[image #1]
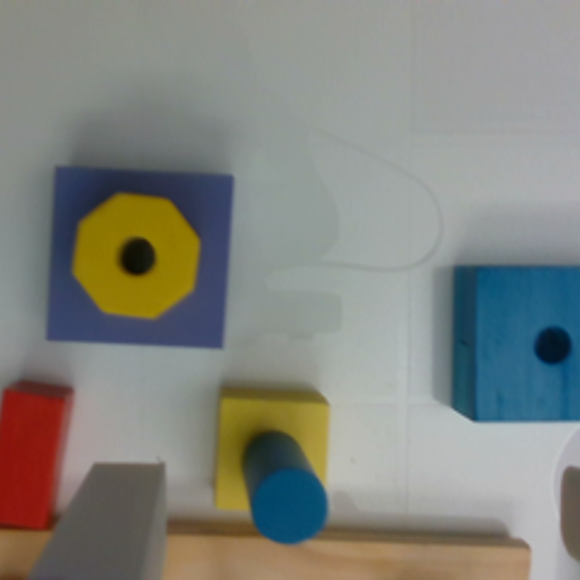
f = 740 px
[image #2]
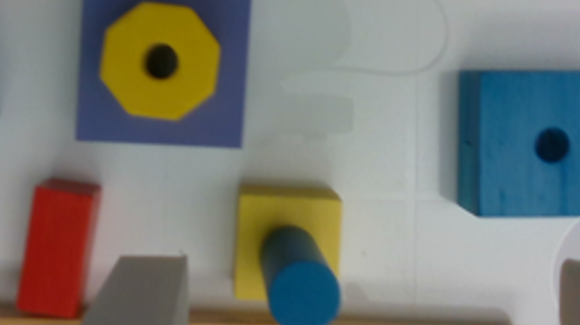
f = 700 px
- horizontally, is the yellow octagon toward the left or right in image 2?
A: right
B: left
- B
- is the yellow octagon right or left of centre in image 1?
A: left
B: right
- A
